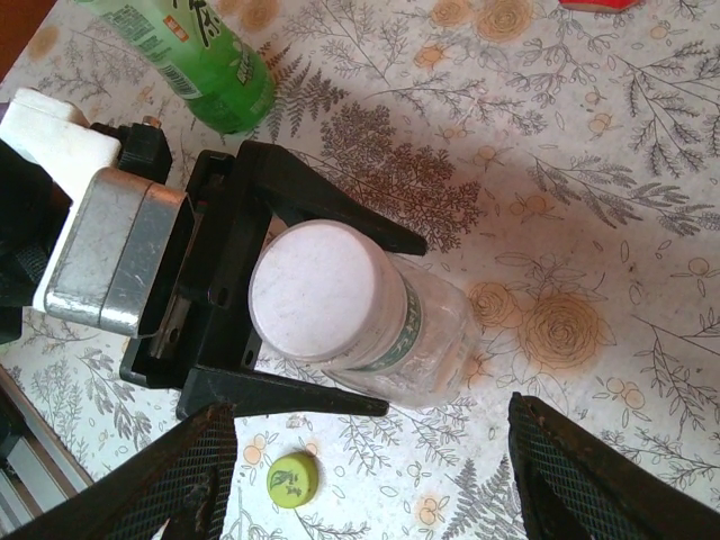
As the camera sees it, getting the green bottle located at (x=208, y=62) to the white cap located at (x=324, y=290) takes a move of 9.3 centimeters right, 14.6 centimeters down and 17.7 centimeters back.
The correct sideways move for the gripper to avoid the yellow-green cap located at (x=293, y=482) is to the right.
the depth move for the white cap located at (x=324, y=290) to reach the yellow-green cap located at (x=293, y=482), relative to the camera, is farther
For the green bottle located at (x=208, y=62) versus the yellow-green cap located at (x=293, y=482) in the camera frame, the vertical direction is up.
